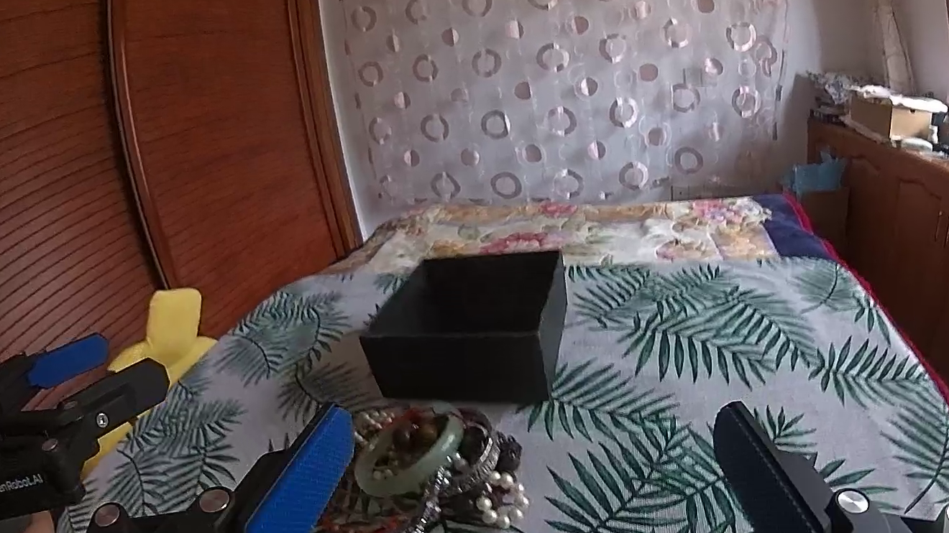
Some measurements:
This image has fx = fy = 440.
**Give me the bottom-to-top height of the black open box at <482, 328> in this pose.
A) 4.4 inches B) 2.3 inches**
B

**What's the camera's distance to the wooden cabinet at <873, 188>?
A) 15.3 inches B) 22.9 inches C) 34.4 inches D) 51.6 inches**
D

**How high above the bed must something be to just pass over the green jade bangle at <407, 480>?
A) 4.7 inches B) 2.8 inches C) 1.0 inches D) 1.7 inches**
D

